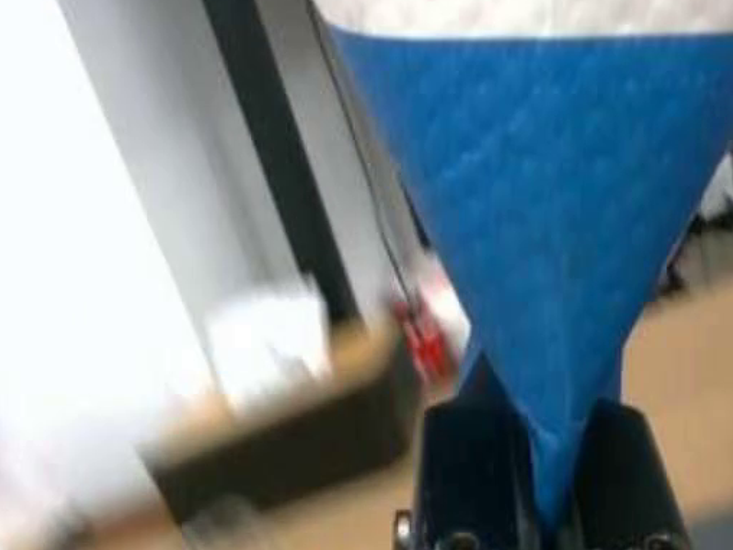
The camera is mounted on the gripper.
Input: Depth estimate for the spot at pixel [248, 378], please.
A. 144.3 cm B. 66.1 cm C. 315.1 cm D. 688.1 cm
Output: B
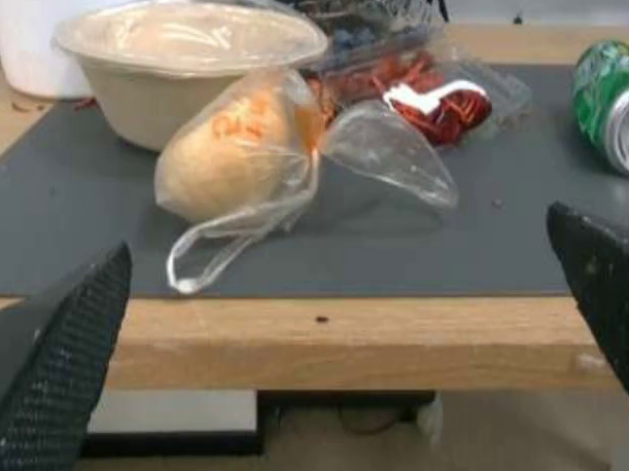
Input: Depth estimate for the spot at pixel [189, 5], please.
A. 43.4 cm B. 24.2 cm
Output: A
